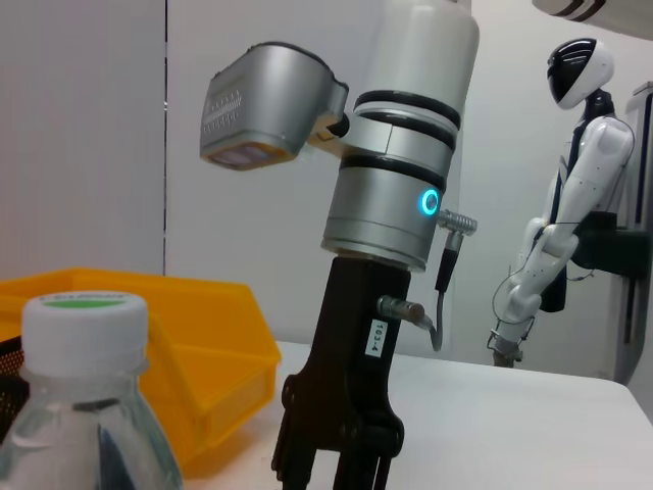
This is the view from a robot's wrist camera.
The estimated depth of pixel <68, 323> from the camera is 0.16 m.
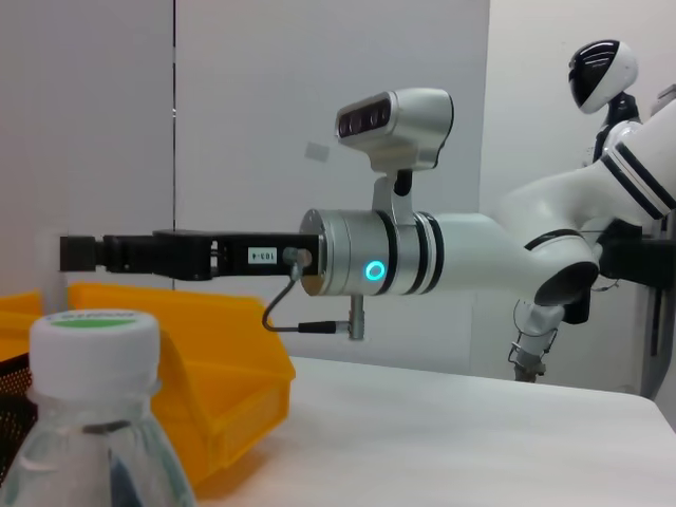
The estimated depth of pixel <388, 303> from the camera is 0.80 m.
